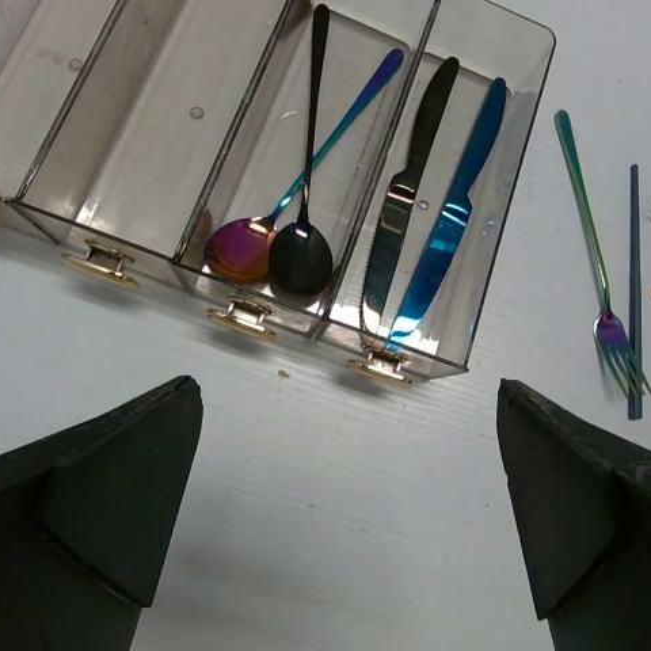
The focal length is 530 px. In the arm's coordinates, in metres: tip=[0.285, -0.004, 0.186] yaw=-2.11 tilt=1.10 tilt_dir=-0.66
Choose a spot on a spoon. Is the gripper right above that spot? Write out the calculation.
Spoon: at (301, 258)
Spot straight below the gripper: (292, 417)
Offset right in the picture ≈ 0.001 m
Offset up in the picture ≈ 0.092 m
Picture right, in the arm's axes = (cos(yaw), sin(yaw)) = (cos(-2.11), sin(-2.11)) = (-0.513, -0.858)
Picture up, in the arm's axes = (-sin(yaw), cos(yaw)) = (0.858, -0.513)
Move = offset right × picture right + offset up × picture up = 0.001 × (-0.513, -0.858) + 0.092 × (0.858, -0.513) = (0.078, -0.048) m
Goal = tip + move = (0.285, -0.004) + (0.078, -0.048) = (0.363, -0.052) m
Distance to move = √(0.078² + (-0.048)²) = 0.092 m
Lined up (within 0.02 m)? 0.092 ≥ 0.02, so no
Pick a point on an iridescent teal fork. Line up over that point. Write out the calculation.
Iridescent teal fork: at (612, 339)
Spot straight below the gripper: (292, 417)
Offset right in the picture ≈ 0.216 m
Offset up in the picture ≈ 0.054 m
Picture right, in the arm's axes = (cos(yaw), sin(yaw)) = (cos(-2.11), sin(-2.11)) = (-0.513, -0.858)
Picture up, in the arm's axes = (-sin(yaw), cos(yaw)) = (0.858, -0.513)
Move = offset right × picture right + offset up × picture up = 0.216 × (-0.513, -0.858) + 0.054 × (0.858, -0.513) = (-0.064, -0.213) m
Goal = tip + move = (0.285, -0.004) + (-0.064, -0.213) = (0.221, -0.217) m
Distance to move = √((-0.064)² + (-0.213)²) = 0.222 m
Lined up before the move (within 0.02 m)? 0.222 ≥ 0.02, so no
